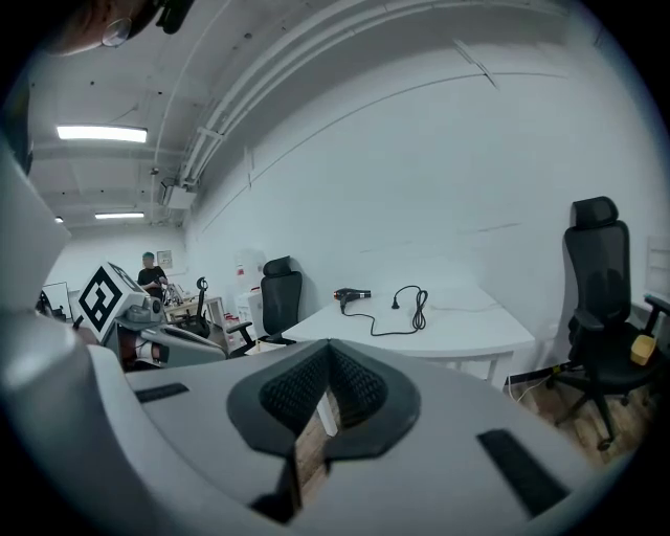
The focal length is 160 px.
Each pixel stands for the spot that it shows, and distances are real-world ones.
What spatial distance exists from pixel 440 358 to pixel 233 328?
145.6 centimetres

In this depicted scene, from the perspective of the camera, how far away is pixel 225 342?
2.10 m

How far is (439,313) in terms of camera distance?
56.5 centimetres

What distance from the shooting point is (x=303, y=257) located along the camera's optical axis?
53.42 inches

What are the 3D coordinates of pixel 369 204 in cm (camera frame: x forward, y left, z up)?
(101.5, -23.8, 40.5)

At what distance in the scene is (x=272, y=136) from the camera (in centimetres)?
144.0

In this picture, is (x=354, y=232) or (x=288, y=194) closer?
(x=354, y=232)

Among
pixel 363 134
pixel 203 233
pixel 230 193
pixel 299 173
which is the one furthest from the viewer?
pixel 203 233

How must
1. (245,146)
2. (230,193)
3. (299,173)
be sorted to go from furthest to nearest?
(230,193) > (245,146) > (299,173)

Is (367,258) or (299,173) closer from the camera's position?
(367,258)

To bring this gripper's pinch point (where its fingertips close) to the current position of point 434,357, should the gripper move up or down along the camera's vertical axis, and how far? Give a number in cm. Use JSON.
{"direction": "down", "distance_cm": 20.9}

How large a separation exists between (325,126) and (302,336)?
5.140 ft

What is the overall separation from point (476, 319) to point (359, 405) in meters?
0.61

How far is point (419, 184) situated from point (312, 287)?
1.10 meters

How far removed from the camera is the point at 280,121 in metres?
1.37

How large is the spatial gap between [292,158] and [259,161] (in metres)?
0.59

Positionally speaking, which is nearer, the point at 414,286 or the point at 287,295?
the point at 414,286

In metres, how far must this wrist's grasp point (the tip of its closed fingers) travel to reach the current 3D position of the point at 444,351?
0.44

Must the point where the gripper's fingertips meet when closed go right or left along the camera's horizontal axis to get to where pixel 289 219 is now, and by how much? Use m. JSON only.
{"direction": "left", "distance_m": 0.399}

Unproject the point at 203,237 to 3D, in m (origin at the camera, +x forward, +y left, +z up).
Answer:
(2.757, 2.725, 0.582)

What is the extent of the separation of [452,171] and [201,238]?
13.624 ft

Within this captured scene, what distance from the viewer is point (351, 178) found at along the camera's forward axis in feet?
3.46

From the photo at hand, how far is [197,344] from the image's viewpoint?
14.3cm

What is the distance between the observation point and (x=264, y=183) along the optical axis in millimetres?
1553

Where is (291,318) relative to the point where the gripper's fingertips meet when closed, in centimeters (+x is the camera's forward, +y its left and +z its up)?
(114.4, 34.1, -39.3)

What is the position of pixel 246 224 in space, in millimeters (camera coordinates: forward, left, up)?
(1791, 1078, 500)

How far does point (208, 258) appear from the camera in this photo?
2.66 m
